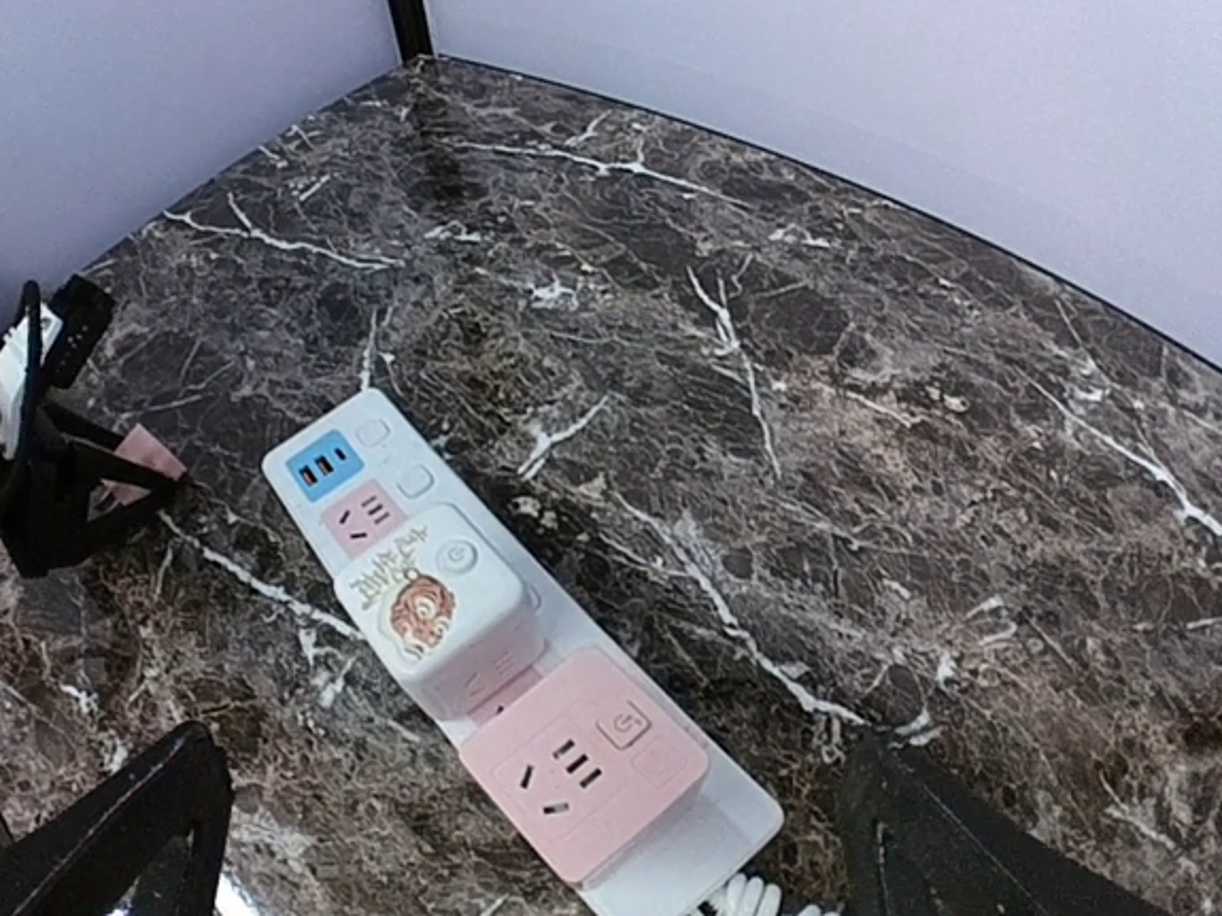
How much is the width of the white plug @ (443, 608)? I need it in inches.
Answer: Around 2.1 inches across.
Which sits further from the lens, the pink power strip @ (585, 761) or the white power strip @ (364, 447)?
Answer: The white power strip is more distant.
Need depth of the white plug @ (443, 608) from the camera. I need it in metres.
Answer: That's 0.244 metres.
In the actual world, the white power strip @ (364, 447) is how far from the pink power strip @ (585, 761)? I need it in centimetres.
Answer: Approximately 21.3 centimetres.
